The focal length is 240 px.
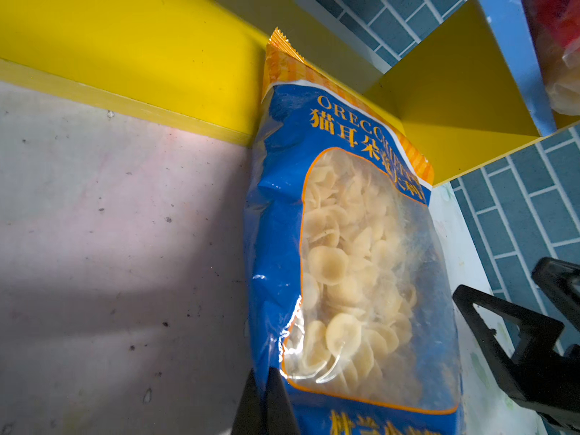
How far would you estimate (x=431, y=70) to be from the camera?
0.393 m

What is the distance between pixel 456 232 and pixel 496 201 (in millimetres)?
162

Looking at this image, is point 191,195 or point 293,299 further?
point 191,195

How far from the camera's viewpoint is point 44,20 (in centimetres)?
11.0

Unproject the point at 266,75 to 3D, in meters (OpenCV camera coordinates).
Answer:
(-0.020, -0.101, 0.196)

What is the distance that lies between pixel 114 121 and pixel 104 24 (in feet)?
0.166

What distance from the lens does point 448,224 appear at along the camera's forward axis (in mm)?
461

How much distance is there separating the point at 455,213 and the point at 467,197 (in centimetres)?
11.9

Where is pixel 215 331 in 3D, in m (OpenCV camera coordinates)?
(-0.041, 0.057, 0.123)

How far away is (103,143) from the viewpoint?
0.389ft

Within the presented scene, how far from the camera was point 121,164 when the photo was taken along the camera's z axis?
0.121 meters

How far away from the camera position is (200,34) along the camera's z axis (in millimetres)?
179

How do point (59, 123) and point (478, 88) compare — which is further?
point (478, 88)

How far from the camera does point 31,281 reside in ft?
0.270

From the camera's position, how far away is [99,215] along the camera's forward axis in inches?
4.16

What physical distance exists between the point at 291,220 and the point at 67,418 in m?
0.114

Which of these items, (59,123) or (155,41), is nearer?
(59,123)

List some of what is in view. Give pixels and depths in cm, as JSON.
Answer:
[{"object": "blue-yellow bag", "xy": [357, 264], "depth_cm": 13.7}]
